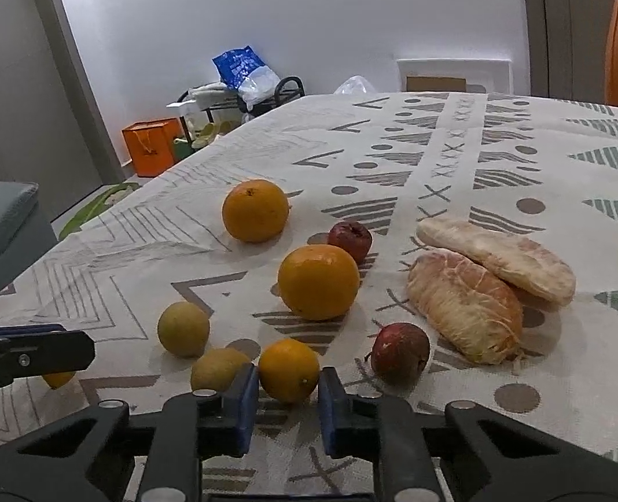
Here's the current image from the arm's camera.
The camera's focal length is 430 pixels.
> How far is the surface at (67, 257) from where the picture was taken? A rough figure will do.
Around 32cm.
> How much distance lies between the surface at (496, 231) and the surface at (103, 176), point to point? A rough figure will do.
Around 288cm.
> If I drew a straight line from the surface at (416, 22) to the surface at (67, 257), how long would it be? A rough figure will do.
Around 160cm.
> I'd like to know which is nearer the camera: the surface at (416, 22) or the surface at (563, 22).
The surface at (563, 22).
